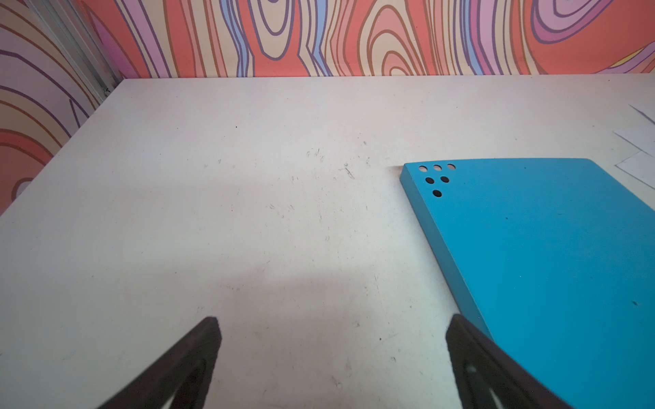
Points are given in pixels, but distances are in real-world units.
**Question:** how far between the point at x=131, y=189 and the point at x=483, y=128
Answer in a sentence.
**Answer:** Measured in 3D, the distance from the point at x=131, y=189 to the point at x=483, y=128 is 40.7 cm.

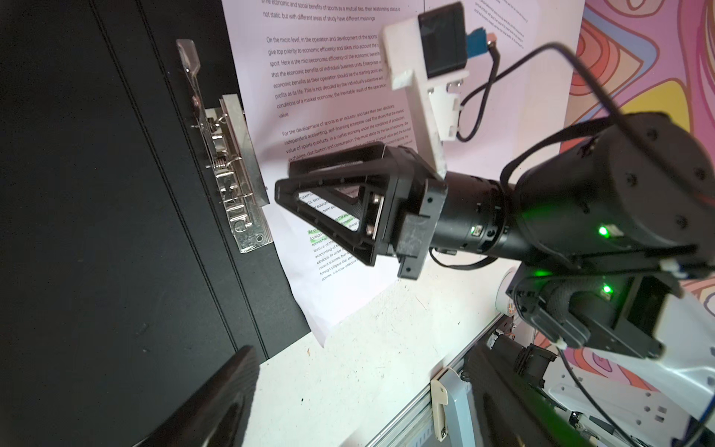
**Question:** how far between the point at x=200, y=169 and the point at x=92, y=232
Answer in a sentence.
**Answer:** Measured in 3D, the distance from the point at x=200, y=169 to the point at x=92, y=232 is 6.6 cm.

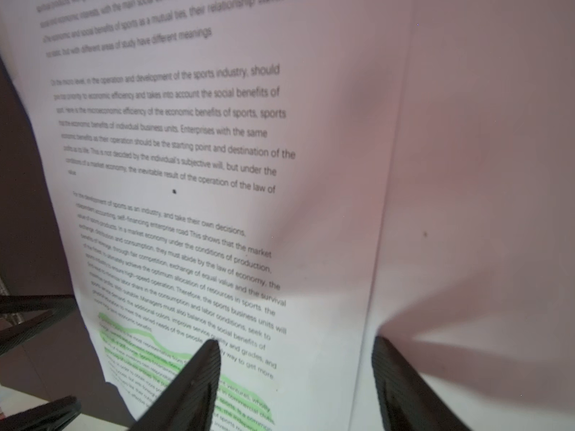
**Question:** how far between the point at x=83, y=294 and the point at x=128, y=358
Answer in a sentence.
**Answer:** Measured in 3D, the distance from the point at x=83, y=294 to the point at x=128, y=358 is 5.8 cm.

